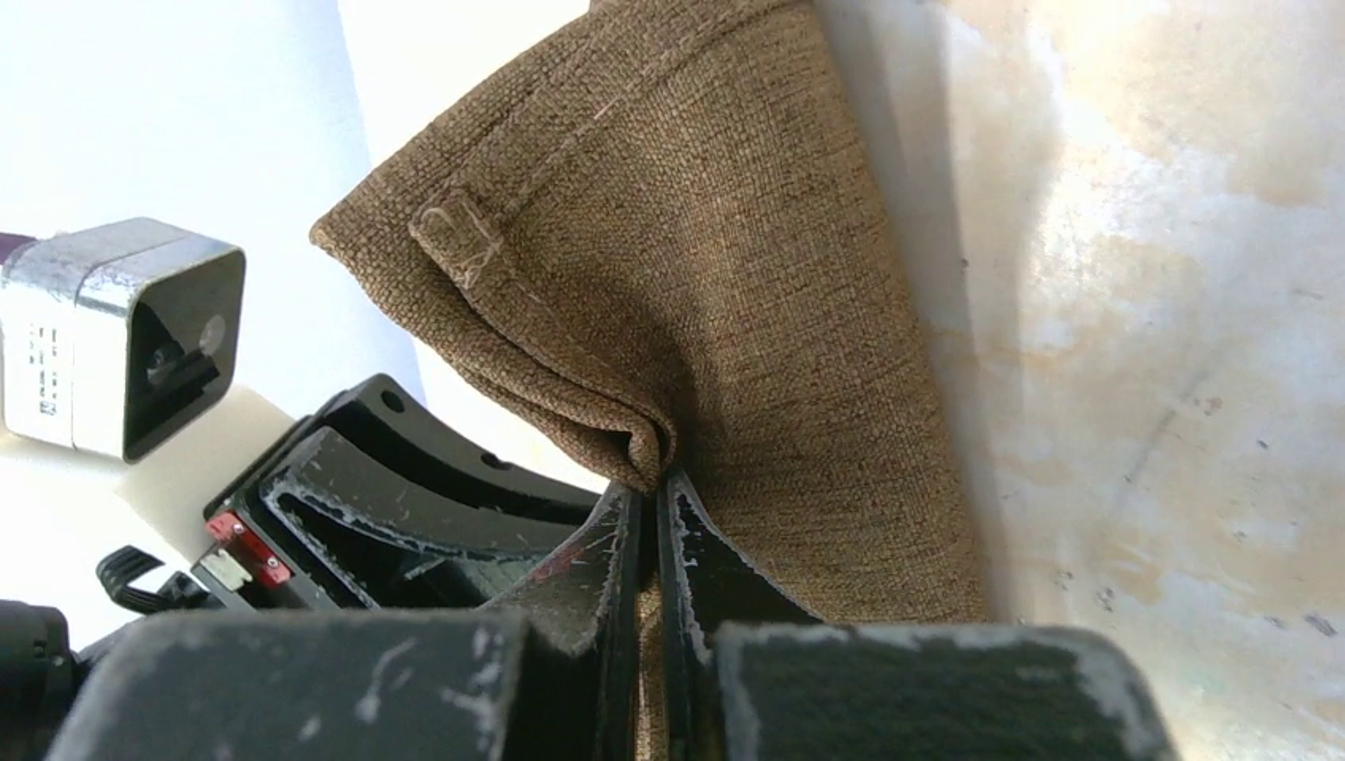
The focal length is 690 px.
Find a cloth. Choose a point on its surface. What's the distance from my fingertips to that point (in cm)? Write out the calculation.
Where the fingertips would meet: pixel (654, 480), depth ≈ 14.9 cm
Cloth: pixel (619, 233), depth ≈ 11.7 cm
Forward = object depth - fingertip depth = 11.7 - 14.9 = -3.2 cm
Right of the fingertips ≈ -0.5 cm
Down from the fingertips ≈ -4.6 cm
Total distance = √(forward² + right² + down²) = √((-3.2)² + (-0.5)² + (-4.6)²) = 5.6 cm
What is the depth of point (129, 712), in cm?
3.0
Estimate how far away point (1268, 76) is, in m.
0.080
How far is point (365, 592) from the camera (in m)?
0.152
